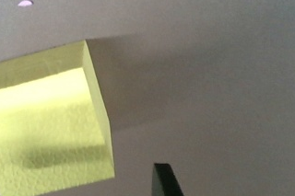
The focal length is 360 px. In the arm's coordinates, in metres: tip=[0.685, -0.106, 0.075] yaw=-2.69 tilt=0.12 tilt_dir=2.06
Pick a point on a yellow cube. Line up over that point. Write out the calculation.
Yellow cube: at (44, 123)
Spot straight below the gripper: (74, 171)
Offset right in the image ~ -0.014 m
Offset up in the image ~ 0.027 m
Image right, in the arm's axes = (cos(yaw), sin(yaw)) = (cos(-2.69), sin(-2.69)) = (-0.900, -0.436)
Image up, in the arm's axes = (-sin(yaw), cos(yaw)) = (0.436, -0.900)
Move = offset right * image right + offset up * image up = -0.014 * (-0.900, -0.436) + 0.027 * (0.436, -0.900) = (0.024, -0.018) m
Target = tip + move = (0.685, -0.106) + (0.024, -0.018) = (0.709, -0.124) m
Distance to move = sqrt(0.024**2 + (-0.018)**2) = 0.030 m
Lined up already (within 0.02 m)? 0.030 >= 0.02, so no
